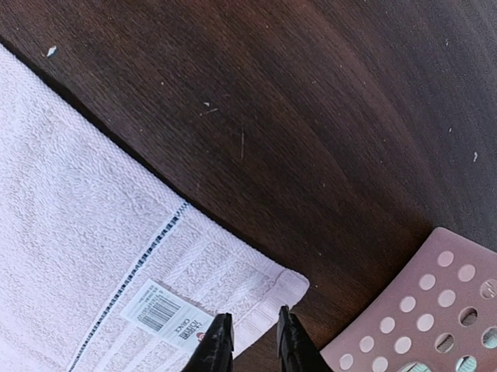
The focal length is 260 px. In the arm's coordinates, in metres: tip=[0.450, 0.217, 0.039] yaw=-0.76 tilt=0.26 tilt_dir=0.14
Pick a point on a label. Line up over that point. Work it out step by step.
Label: pixel (156, 310)
Where the gripper would land: (247, 290)
Error right in the picture ≈ -0.046 m
Error up in the picture ≈ -0.010 m
Picture right, in the arm's axes = (cos(yaw), sin(yaw)) = (cos(-0.76), sin(-0.76)) = (0.725, -0.689)
Picture up, in the arm's axes = (-sin(yaw), cos(yaw)) = (0.689, 0.725)
Move = error right * picture right + error up * picture up = -0.046 * (0.725, -0.689) + (-0.010) * (0.689, 0.725) = (-0.040, 0.024) m
Goal = tip + move = (0.450, 0.217) + (-0.040, 0.024) = (0.410, 0.241) m
Length of the move = sqrt((-0.040)^2 + 0.024^2) = 0.047 m
Already lined up (within 0.02 m)? 0.047 >= 0.02, so no
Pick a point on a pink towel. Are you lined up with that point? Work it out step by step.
Pink towel: pixel (94, 228)
Where the gripper would land: (247, 290)
Error right in the picture ≈ -0.066 m
Error up in the picture ≈ 0.035 m
Picture right, in the arm's axes = (cos(yaw), sin(yaw)) = (cos(-0.76), sin(-0.76)) = (0.725, -0.689)
Picture up, in the arm's axes = (-sin(yaw), cos(yaw)) = (0.689, 0.725)
Move = error right * picture right + error up * picture up = -0.066 * (0.725, -0.689) + 0.035 * (0.689, 0.725) = (-0.024, 0.071) m
Goal = tip + move = (0.450, 0.217) + (-0.024, 0.071) = (0.426, 0.288) m
Length of the move = sqrt((-0.024)^2 + 0.071^2) = 0.075 m
Lined up (within 0.02 m)? 0.075 >= 0.02, so no
